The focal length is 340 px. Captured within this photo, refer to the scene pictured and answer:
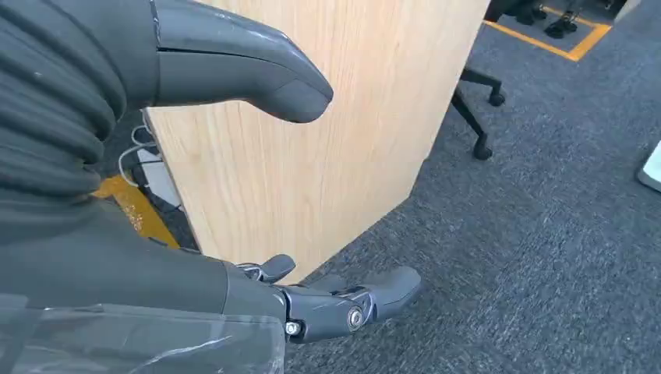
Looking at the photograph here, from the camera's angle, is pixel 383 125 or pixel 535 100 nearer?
pixel 383 125

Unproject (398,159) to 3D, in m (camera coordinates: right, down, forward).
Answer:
(0.149, -0.066, 0.742)

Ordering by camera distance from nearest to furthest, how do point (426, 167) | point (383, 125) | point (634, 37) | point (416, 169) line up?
point (383, 125) → point (416, 169) → point (426, 167) → point (634, 37)

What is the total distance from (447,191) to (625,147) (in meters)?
0.83

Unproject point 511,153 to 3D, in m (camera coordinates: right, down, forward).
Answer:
(0.644, -0.130, 1.195)

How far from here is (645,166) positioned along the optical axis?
3.740 ft

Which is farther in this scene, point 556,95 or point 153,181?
point 556,95

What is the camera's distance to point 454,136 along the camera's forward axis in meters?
1.22

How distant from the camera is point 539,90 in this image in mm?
1514

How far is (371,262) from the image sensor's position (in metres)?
0.84

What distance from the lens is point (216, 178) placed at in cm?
38.5

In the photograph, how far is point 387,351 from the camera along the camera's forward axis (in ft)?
2.35

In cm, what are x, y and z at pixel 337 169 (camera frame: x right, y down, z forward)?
(1.2, -3.4, 57.5)

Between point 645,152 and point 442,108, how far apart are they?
1.10m

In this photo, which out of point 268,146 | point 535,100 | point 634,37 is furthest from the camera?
point 634,37

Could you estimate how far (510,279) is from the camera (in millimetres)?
858

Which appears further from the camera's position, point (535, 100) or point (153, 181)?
point (535, 100)

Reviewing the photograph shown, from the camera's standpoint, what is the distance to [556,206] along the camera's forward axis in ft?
3.42

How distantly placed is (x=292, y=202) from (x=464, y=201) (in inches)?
26.33

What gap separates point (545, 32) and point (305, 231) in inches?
86.08

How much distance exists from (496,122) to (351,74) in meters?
1.08

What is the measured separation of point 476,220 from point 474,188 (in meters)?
0.13

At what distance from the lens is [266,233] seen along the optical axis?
539 mm
